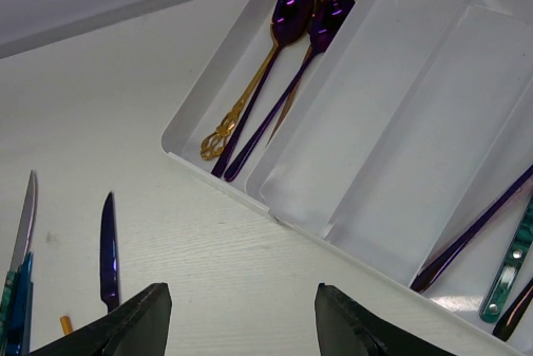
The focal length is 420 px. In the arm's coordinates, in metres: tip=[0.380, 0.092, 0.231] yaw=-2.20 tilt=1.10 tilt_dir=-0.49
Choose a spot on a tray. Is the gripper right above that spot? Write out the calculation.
Tray: at (402, 120)
Going straight down, the gripper lands at: (316, 315)
Error right in the picture ≈ 0.086 m
Error up in the picture ≈ 0.170 m
Picture right, in the arm's axes = (cos(yaw), sin(yaw)) = (cos(-2.20), sin(-2.20)) = (-0.589, -0.808)
Picture up, in the arm's axes = (-sin(yaw), cos(yaw)) = (0.808, -0.589)
Move = error right × picture right + error up × picture up = 0.086 × (-0.589, -0.808) + 0.170 × (0.808, -0.589) = (0.087, -0.170) m
Goal = tip + move = (0.380, 0.092) + (0.087, -0.170) = (0.467, -0.078) m
Distance to move = √(0.087² + (-0.170)²) = 0.191 m
Lined up (within 0.02 m)? 0.191 ≥ 0.02, so no
